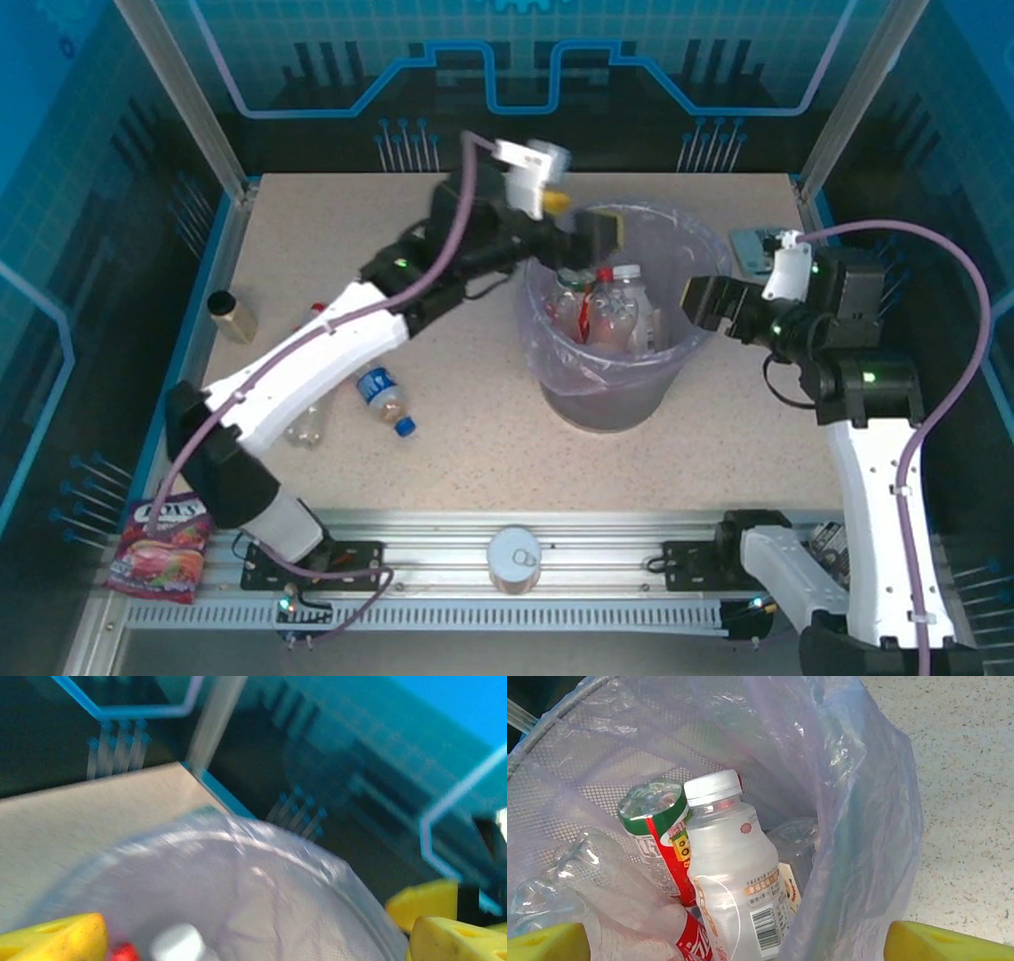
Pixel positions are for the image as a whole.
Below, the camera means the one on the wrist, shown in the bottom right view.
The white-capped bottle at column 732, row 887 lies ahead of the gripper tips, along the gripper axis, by 11.8cm.
